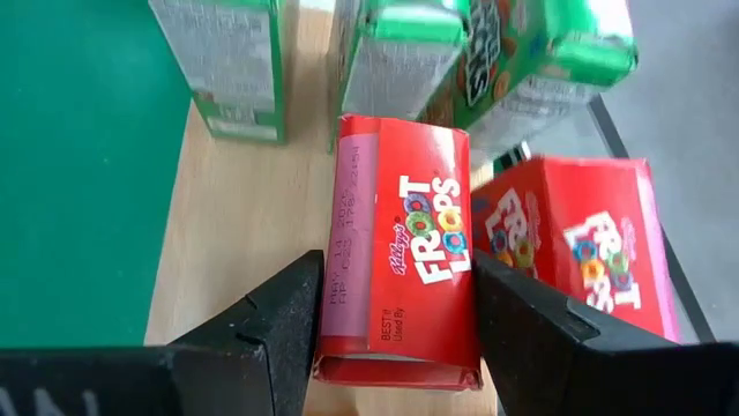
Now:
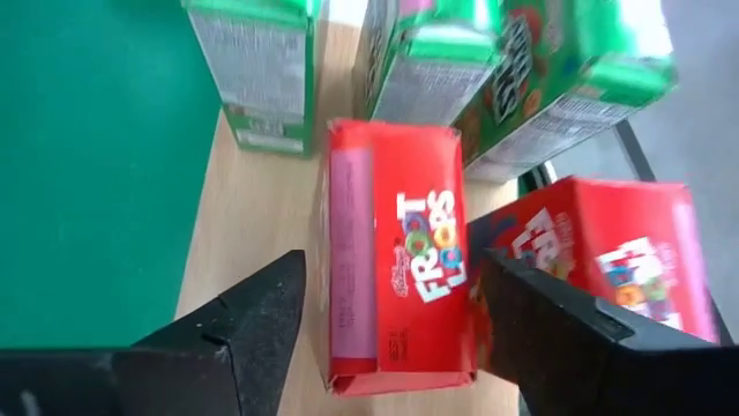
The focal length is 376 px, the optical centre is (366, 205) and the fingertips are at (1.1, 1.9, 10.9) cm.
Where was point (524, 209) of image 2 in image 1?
[495, 190]
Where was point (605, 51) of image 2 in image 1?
[570, 30]
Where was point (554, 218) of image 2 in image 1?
[522, 198]
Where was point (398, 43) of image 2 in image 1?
[364, 24]
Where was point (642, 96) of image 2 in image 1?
[608, 75]
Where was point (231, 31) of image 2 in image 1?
[191, 12]
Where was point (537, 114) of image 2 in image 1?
[507, 96]
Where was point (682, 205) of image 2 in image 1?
[644, 181]
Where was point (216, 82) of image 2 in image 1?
[182, 68]
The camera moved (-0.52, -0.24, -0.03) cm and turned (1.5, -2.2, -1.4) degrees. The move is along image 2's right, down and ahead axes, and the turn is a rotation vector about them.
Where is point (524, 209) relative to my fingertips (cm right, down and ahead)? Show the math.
Same point in image 1: (495, 190)
Lens distortion: small
With the camera's turn undone = (495, 190) rotated by (-1.5, 2.2, 1.4) degrees = (511, 203)
Disparity in x = 511 - 524 = -13 px
Pixels from centre = 511 - 366 = 145 px
Depth = (focal length × move right - pixels from centre × move ahead) / disparity = (376 × (-0.52) - 145 × (-0.03)) / (-13) = (-195.52 - (-4.35)) / (-13) = -191.17 / (-13) = 14.7 cm
Right of the camera = (x - centre x) × depth / focal length = (524 - 366) × 14.7 / 376 = 6.2 cm
Down from the camera = (y - centre y) × depth / focal length = (209 - 205) × 14.7 / 376 = 0.2 cm
Offset = (right, down, depth) - fingertips = (6.2, 0.2, 14.7) - (1.1, 1.9, 10.9) = (5.1, -1.7, 3.8) cm
Between the fingers? no
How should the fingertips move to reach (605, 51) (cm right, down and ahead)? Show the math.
Same point in image 1: (570, 30)
Lens distortion: small
With the camera's turn undone = (570, 30) rotated by (-1.5, 2.2, 1.4) degrees = (591, 43)
Disparity in x = 591 - 605 = -14 px
Pixels from centre = 591 - 366 = 225 px
Depth = (focal length × move right - pixels from centre × move ahead) / disparity = (376 × (-0.52) - 225 × (-0.03)) / (-14) = (-195.52 - (-6.75)) / (-14) = -188.77 / (-14) = 13.5 cm
Right of the camera = (x - centre x) × depth / focal length = (605 - 366) × 13.5 / 376 = 8.6 cm
Down from the camera = (y - centre y) × depth / focal length = (51 - 205) × 13.5 / 376 = -5.5 cm
Offset = (right, down, depth) - fingertips = (8.6, -5.5, 13.5) - (1.1, 1.9, 10.9) = (7.5, -7.4, 2.6) cm
Between the fingers? no
